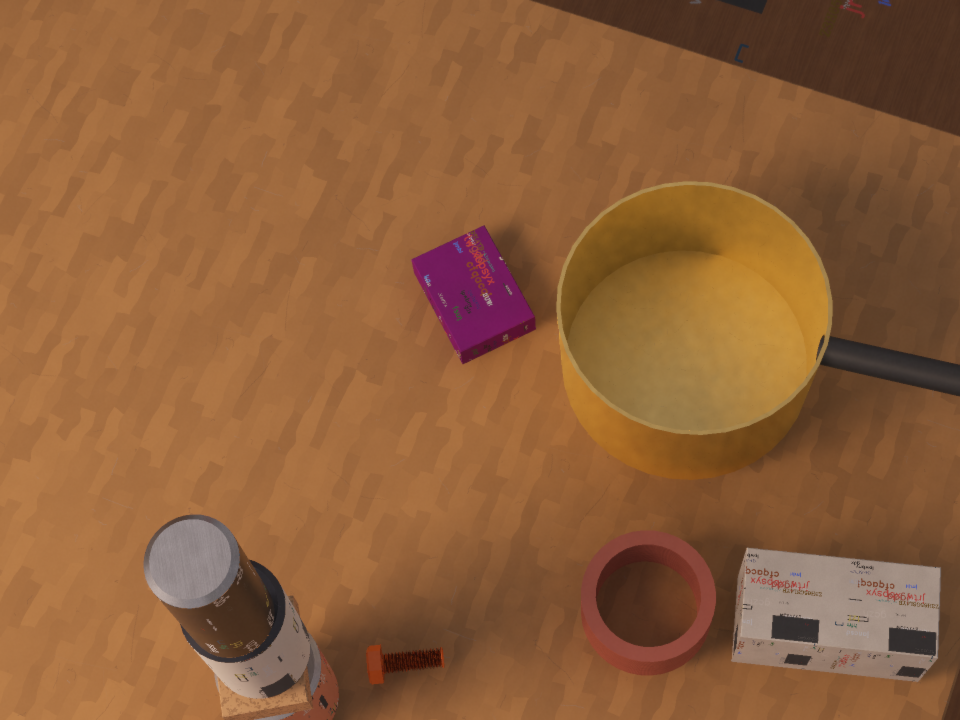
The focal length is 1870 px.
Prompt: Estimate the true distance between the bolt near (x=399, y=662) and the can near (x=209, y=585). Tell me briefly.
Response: It's about 38 cm.

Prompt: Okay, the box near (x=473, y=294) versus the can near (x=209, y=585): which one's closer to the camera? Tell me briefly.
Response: The can is the nearer one.

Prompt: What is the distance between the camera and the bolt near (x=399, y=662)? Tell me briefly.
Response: About 137 cm from the camera.

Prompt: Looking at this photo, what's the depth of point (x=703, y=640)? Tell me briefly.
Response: It's 137 cm away.

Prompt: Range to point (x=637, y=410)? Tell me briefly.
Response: It's about 145 cm away.

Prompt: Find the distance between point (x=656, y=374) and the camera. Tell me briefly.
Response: It's 146 cm away.

